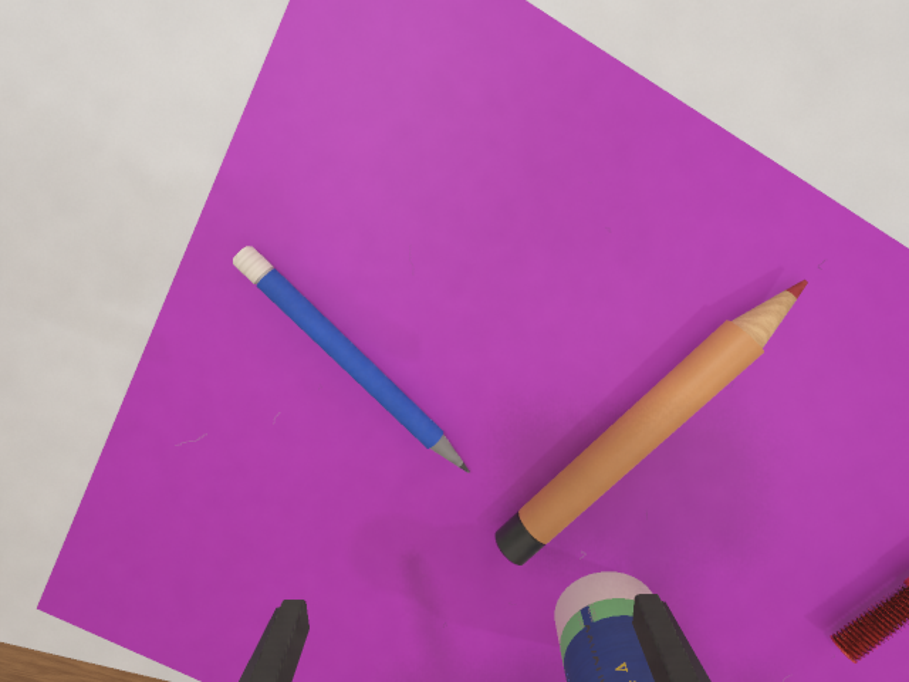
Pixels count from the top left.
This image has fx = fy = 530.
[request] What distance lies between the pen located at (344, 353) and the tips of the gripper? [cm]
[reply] 10 cm
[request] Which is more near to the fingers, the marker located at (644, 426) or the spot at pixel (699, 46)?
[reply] the marker located at (644, 426)
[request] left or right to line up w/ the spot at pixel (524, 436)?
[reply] right
